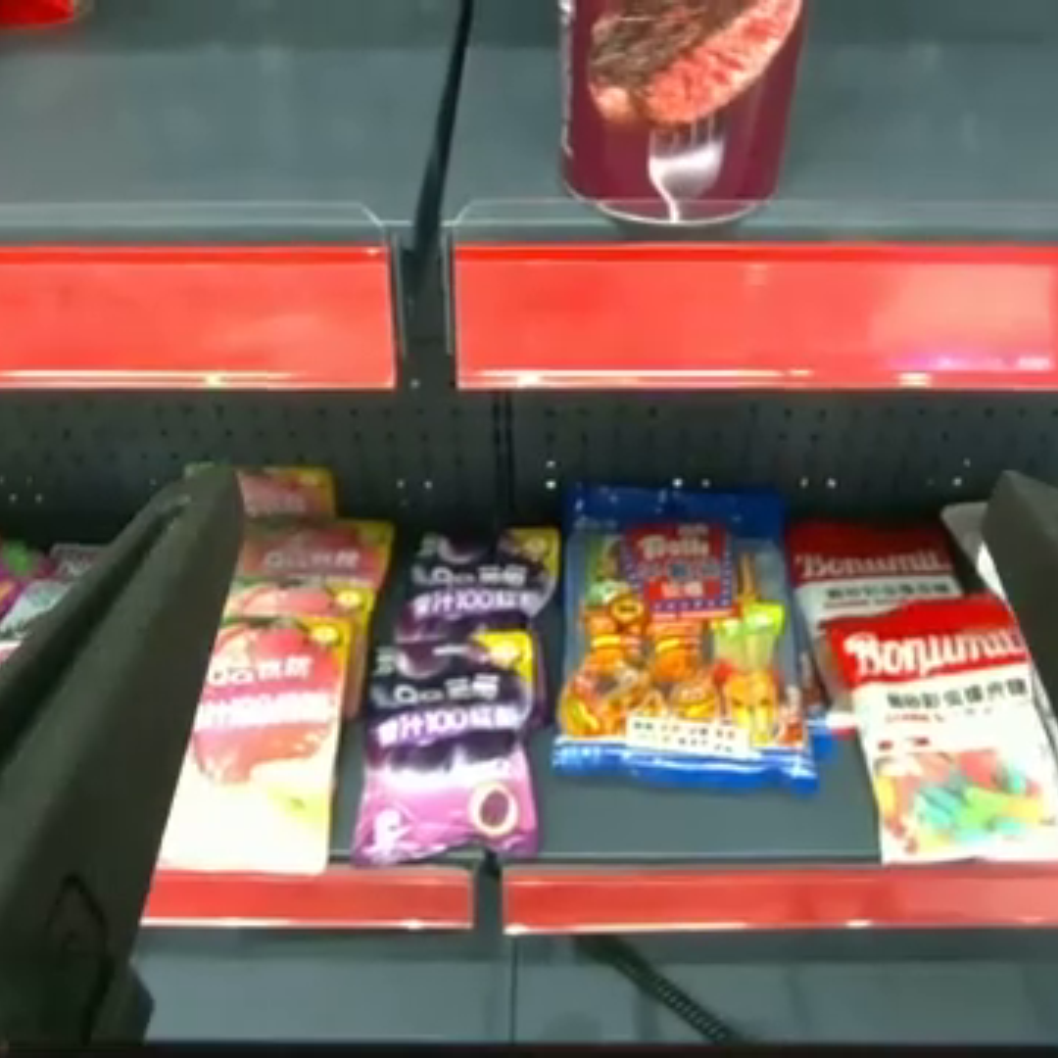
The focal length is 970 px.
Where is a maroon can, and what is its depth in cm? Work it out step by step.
Position in the image: (677, 63)
Edge pixels: (565, 113), (789, 113)
Size in pixels = 789 - 565 = 224 px
Physical size ~ 6.1 cm
Distance from the camera = focal length * physical size / size in pixels = 970 * 6.1 / 224 = 26.4 cm
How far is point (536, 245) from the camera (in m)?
0.267
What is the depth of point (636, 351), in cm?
27.5
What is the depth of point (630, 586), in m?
0.653
